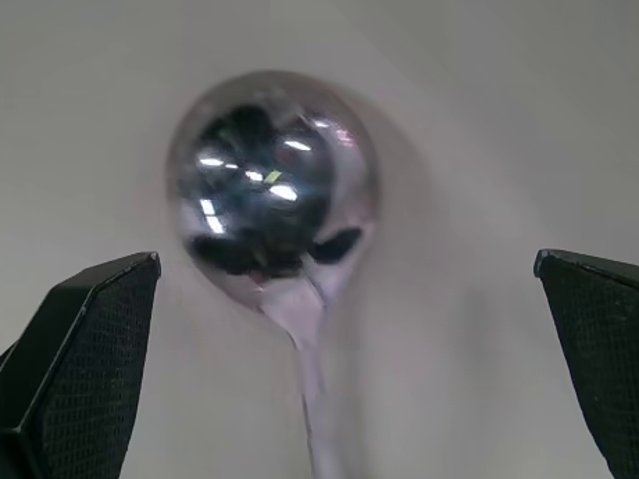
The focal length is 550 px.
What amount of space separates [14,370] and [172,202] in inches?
2.33

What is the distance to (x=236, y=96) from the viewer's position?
0.111 m

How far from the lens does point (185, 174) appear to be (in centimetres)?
10.8

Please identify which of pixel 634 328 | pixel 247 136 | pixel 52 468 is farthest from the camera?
pixel 247 136

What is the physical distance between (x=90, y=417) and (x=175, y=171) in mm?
59

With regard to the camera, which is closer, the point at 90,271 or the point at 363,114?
the point at 90,271

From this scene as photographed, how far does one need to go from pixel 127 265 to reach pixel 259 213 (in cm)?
2.8

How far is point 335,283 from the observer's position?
0.117 metres

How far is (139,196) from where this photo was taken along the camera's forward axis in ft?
0.382

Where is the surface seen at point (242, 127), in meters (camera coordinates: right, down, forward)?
(-0.015, -0.022, 0.106)

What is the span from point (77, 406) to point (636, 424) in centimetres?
7.4

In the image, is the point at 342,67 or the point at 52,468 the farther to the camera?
the point at 342,67

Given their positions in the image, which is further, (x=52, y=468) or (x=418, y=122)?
(x=418, y=122)

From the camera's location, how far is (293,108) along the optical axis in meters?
0.108

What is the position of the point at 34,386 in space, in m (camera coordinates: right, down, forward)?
(-0.031, 0.016, 0.057)

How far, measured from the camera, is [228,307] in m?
0.117

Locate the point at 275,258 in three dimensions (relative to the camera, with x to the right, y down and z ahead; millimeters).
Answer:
(-9, 4, 110)

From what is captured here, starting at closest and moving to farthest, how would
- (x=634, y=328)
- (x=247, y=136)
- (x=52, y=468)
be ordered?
(x=52, y=468) → (x=634, y=328) → (x=247, y=136)

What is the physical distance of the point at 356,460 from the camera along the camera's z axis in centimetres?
12.7

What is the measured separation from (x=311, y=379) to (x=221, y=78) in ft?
0.224

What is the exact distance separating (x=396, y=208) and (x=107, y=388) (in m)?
0.076

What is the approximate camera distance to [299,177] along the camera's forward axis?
107 mm

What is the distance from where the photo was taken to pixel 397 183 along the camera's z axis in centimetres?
12.6
